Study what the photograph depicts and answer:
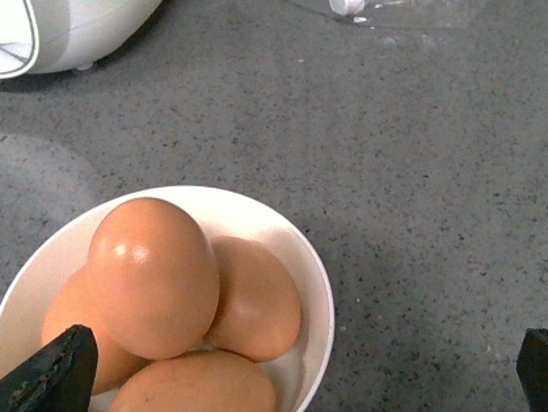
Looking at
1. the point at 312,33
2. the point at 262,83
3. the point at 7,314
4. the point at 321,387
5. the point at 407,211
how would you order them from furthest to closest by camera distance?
the point at 312,33 > the point at 262,83 > the point at 407,211 > the point at 321,387 > the point at 7,314

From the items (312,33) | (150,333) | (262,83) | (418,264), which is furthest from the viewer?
(312,33)

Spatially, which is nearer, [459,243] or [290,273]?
[290,273]

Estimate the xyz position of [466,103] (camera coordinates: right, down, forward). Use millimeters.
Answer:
(117, -63, 325)

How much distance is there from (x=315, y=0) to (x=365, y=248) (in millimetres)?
239

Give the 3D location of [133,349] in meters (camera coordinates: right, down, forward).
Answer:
(-0.046, 0.047, 0.166)

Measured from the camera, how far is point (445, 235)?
0.839 feet

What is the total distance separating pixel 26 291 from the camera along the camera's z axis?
0.188 meters

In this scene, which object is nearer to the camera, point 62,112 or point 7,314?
point 7,314

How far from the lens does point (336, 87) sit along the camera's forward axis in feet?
1.120

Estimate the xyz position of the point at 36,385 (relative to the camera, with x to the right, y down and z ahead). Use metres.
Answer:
(-0.037, 0.028, 0.079)

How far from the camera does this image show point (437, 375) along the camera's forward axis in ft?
0.681

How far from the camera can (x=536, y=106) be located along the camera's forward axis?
0.321 m

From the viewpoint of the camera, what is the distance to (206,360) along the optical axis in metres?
0.172

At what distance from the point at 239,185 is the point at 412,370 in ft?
0.428

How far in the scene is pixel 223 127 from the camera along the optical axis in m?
0.317

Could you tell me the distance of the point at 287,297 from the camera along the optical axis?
19.1cm

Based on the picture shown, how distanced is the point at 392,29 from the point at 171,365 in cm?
30.7

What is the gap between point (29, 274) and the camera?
0.191 m

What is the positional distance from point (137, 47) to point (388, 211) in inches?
9.04

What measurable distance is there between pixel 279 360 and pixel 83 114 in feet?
0.719

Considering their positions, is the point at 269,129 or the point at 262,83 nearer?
the point at 269,129

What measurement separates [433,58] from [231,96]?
0.457 feet
